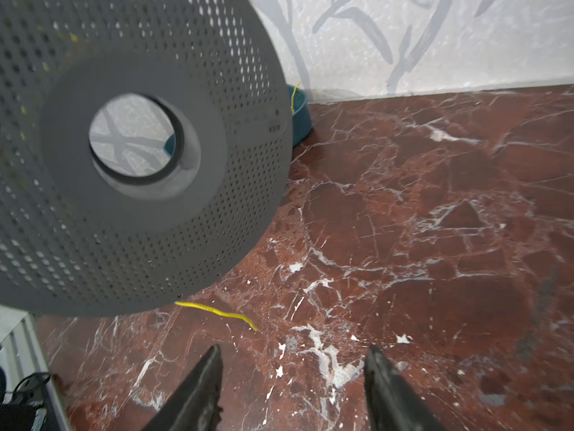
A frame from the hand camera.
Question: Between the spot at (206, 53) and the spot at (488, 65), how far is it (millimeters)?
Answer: ~486 mm.

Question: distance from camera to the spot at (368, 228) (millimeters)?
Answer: ~340 mm.

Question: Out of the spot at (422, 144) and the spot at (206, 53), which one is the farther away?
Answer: The spot at (422, 144).

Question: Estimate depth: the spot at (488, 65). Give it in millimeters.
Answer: ~398 mm.

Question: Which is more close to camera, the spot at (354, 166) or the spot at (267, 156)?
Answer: The spot at (267, 156).

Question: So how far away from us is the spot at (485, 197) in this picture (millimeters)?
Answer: ~297 mm.

